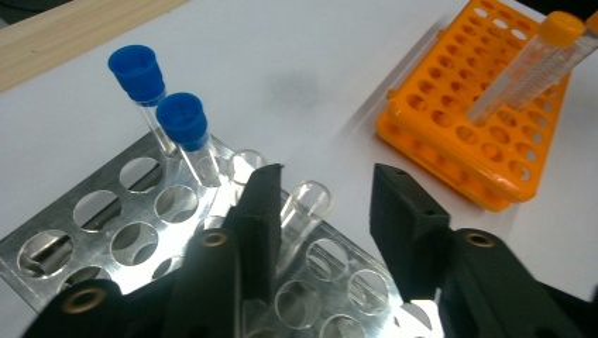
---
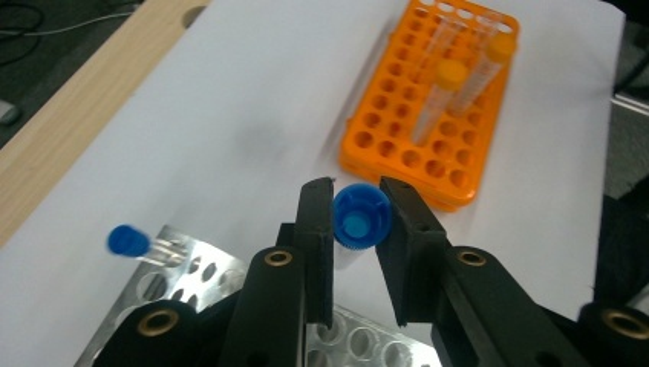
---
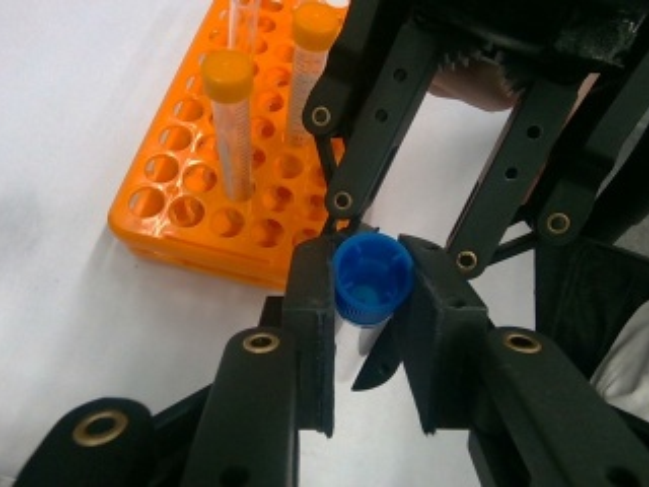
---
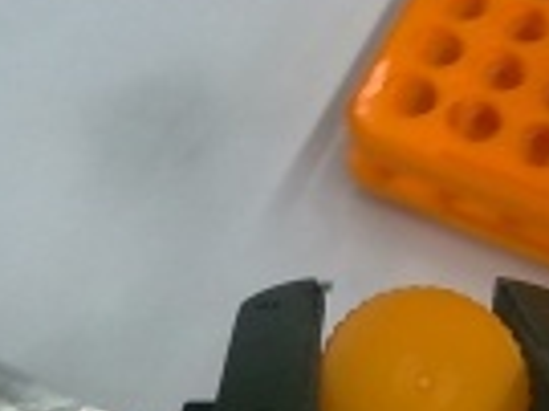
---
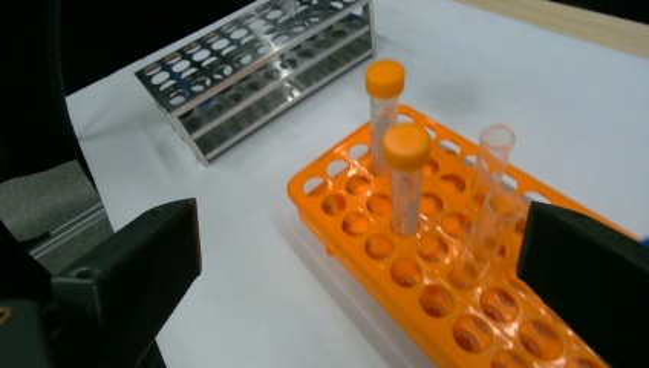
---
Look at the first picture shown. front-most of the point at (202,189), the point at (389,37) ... point at (202,189)
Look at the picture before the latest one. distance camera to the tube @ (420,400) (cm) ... 8.4
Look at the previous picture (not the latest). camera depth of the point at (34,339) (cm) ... 30.8
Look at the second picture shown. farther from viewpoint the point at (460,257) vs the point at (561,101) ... point at (561,101)
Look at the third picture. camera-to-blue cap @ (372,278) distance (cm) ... 8.9
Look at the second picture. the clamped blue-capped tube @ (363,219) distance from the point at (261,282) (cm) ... 4.0
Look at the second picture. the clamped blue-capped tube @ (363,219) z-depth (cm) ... 9.6
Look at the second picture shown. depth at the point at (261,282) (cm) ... 6.5
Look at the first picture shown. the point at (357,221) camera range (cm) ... 23.5
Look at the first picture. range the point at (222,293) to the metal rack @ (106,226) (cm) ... 10.3
